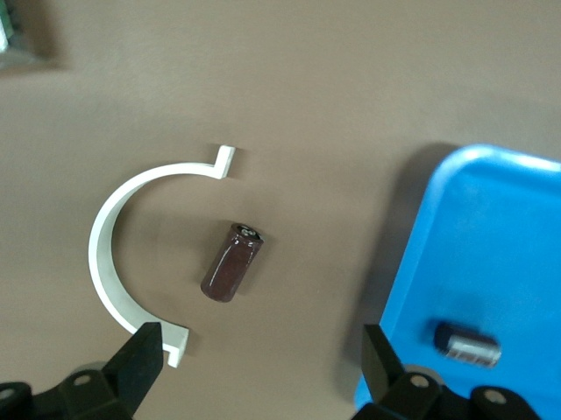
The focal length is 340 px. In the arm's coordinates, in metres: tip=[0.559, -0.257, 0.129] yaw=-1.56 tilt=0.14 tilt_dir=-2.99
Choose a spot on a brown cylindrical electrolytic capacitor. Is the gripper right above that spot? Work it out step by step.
Brown cylindrical electrolytic capacitor: pixel (242, 244)
Going straight down, the gripper lands at: (268, 250)
Error right in the image ≈ -0.020 m
Error up in the image ≈ 0.014 m
Image right, in the arm's axes = (cos(yaw), sin(yaw)) = (cos(-1.56), sin(-1.56)) = (0.011, -1.000)
Image up, in the arm's axes = (-sin(yaw), cos(yaw)) = (1.000, 0.011)
Move = error right × image right + error up × image up = -0.020 × (0.011, -1.000) + 0.014 × (1.000, 0.011) = (0.014, 0.020) m
New position = tip + move = (0.559, -0.257) + (0.014, 0.020) = (0.573, -0.237) m
Length of the move = √(0.014² + 0.020²) = 0.024 m
Lined up (within 0.02 m)? 0.024 ≥ 0.02, so no
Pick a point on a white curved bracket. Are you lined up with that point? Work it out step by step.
White curved bracket: pixel (129, 314)
Going straight down, the gripper lands at: (268, 250)
Error right in the image ≈ -0.122 m
Error up in the image ≈ -0.050 m
Image right, in the arm's axes = (cos(yaw), sin(yaw)) = (cos(-1.56), sin(-1.56)) = (0.011, -1.000)
Image up, in the arm's axes = (-sin(yaw), cos(yaw)) = (1.000, 0.011)
Move = error right × image right + error up × image up = -0.122 × (0.011, -1.000) + (-0.050) × (1.000, 0.011) = (-0.051, 0.121) m
New position = tip + move = (0.559, -0.257) + (-0.051, 0.121) = (0.508, -0.136) m
Length of the move = √((-0.051)² + 0.121²) = 0.131 m
Lined up (within 0.02 m)? 0.131 ≥ 0.02, so no
